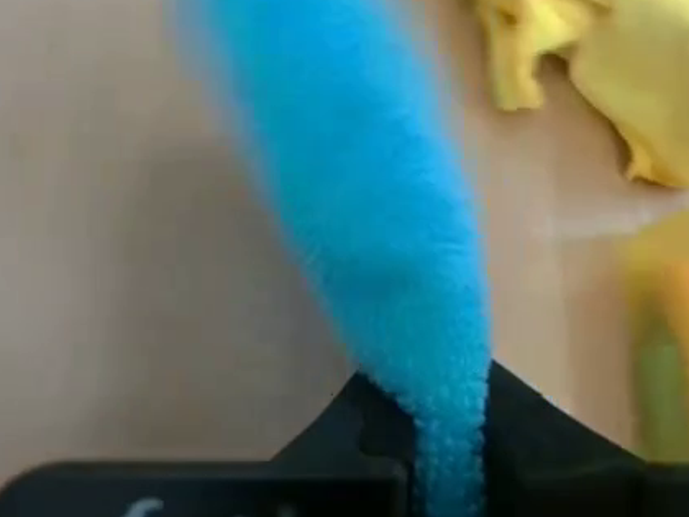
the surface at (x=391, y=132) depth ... 94 millimeters.
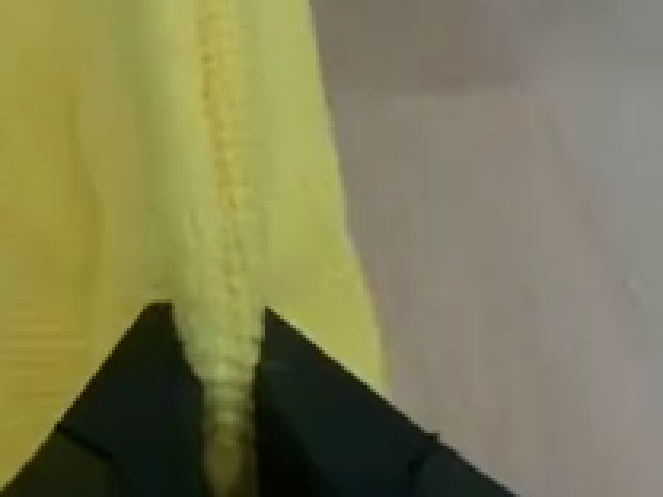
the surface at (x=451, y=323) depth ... 182 millimeters.
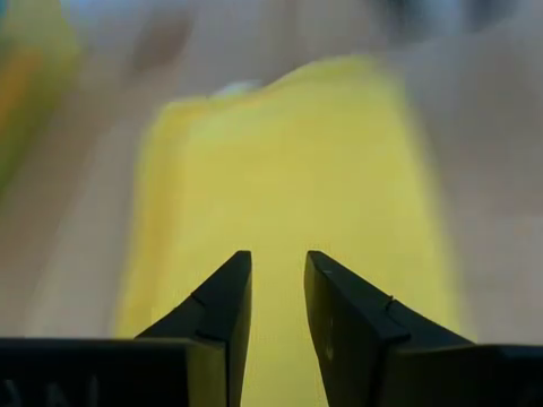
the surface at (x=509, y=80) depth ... 240 millimeters.
